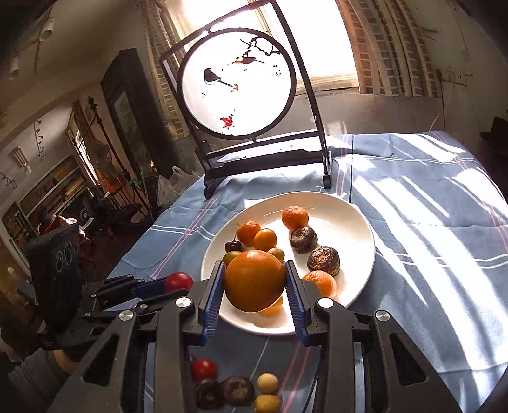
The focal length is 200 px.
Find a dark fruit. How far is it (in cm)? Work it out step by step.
Location: (302, 238)
Edges: (290, 243), (317, 236)
Apparent span = sqrt((317 - 290)^2 + (243 - 236)^2) = 28 px
Actual span ≈ 4.2 cm
Depth = focal length * actual span / apparent span = 200 * 4.2 / 28 = 30.0 cm
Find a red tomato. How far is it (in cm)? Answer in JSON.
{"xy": [175, 281], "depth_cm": 17.8}
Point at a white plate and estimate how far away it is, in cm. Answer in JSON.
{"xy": [341, 227], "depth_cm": 28.6}
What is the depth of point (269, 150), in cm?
67.3
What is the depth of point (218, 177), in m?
0.600
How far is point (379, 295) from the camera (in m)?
0.181
